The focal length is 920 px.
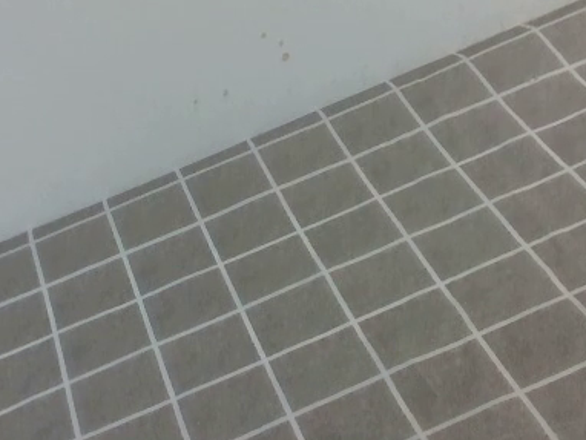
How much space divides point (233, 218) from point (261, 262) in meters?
0.046

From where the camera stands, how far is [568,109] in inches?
22.50

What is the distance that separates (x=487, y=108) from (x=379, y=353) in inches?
8.06

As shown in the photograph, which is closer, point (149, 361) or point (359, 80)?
point (149, 361)

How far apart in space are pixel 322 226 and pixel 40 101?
0.178 meters

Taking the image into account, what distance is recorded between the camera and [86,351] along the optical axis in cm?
50.4

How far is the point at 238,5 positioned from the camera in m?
0.555

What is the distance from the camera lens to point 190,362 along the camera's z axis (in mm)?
482

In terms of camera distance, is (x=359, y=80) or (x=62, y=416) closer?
(x=62, y=416)

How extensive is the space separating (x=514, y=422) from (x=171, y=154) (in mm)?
290

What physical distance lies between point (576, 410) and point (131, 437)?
0.212m

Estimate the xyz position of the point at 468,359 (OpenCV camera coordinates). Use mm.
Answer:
(85, 68, 446)

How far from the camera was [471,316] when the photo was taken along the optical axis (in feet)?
1.526

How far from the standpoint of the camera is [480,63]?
0.626 meters

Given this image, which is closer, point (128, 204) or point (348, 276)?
point (348, 276)

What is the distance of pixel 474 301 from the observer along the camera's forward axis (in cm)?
47.2

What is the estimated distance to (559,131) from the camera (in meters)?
0.559

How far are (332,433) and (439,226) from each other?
0.146 meters

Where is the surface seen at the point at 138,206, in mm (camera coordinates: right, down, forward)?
(-98, -9, 590)

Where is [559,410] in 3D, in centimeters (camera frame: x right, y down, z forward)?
(12.0, 8.6, 41.4)

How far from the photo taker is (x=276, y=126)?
24.30 inches
